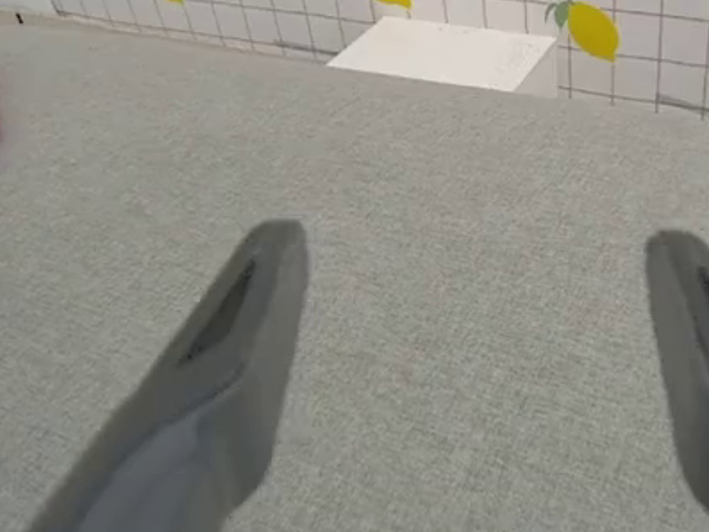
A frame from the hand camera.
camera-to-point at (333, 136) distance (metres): 0.400
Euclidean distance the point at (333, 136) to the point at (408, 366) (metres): 0.157
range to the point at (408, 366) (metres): 0.273
